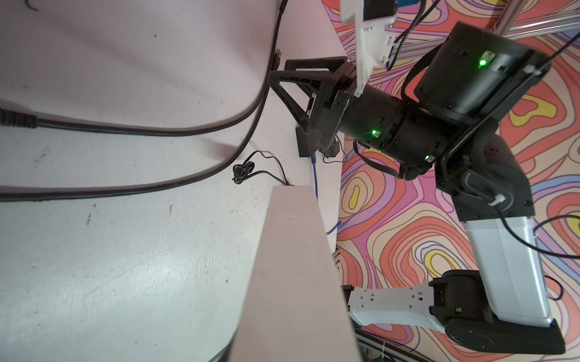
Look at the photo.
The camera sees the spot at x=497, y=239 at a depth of 23.4 cm.
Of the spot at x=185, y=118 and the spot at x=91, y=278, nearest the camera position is the spot at x=91, y=278.
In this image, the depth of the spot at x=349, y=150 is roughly 85.0 cm.
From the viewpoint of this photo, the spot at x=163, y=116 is 21.9 cm away.
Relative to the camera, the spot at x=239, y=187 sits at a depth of 32.6 cm.
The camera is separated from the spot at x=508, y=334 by 27.2 cm.
